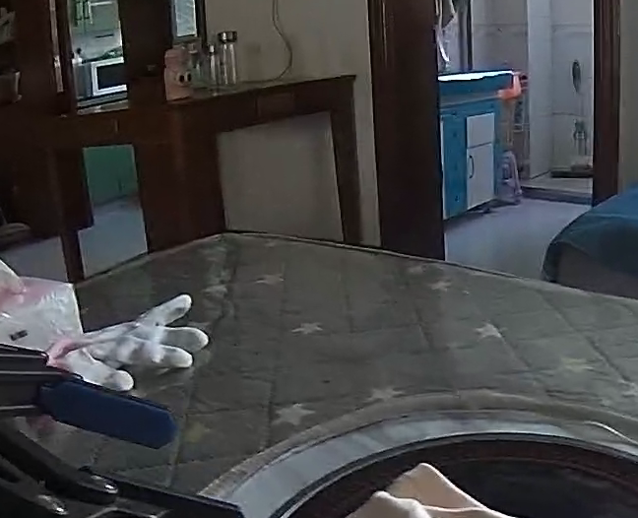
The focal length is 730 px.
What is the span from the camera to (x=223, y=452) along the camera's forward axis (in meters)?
0.410

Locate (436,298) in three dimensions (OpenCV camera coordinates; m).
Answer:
(0.099, 0.033, 0.609)

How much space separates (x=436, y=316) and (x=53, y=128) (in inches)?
90.73

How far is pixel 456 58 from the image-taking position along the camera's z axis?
3.995m

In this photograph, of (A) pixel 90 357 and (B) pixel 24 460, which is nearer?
(B) pixel 24 460

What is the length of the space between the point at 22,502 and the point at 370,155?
248.3cm

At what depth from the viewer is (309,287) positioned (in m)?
0.670

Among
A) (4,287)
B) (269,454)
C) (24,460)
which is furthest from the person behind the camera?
(4,287)

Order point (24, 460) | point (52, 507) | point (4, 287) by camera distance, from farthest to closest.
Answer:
point (4, 287) > point (24, 460) > point (52, 507)

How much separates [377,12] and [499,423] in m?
2.217

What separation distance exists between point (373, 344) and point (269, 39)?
2.396 m

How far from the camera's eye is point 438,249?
2.758 m

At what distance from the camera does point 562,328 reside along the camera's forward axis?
52.8cm

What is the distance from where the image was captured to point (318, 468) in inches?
15.29

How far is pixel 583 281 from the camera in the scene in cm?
125.0

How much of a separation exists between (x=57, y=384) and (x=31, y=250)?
3952mm

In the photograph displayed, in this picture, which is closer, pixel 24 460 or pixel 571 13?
pixel 24 460

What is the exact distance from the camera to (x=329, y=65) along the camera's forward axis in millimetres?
2588

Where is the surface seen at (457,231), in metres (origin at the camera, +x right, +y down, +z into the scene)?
(0.620, -0.128, 3.279)

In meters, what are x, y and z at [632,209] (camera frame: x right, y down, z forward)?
(0.590, -0.111, 1.308)

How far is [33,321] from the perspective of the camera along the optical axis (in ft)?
1.836

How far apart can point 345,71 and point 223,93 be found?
0.541 m

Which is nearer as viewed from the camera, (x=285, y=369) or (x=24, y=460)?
(x=24, y=460)
